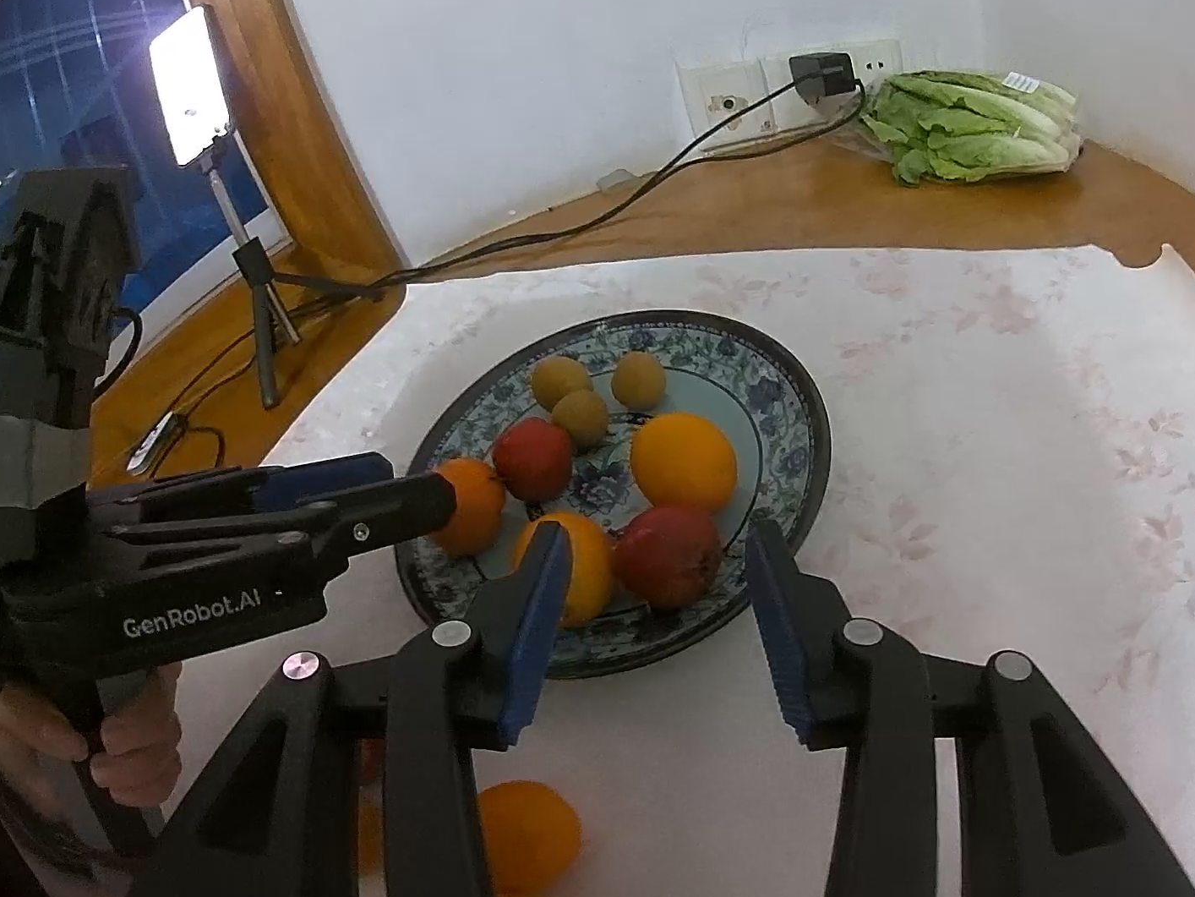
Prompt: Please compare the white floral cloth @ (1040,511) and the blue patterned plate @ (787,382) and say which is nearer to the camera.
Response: The white floral cloth

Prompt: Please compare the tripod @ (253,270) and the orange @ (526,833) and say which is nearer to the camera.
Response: The orange

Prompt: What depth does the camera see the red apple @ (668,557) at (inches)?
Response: About 5.5 in

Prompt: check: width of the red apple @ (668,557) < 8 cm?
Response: Yes

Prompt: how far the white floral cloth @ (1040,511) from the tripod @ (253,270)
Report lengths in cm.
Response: About 58.1 cm

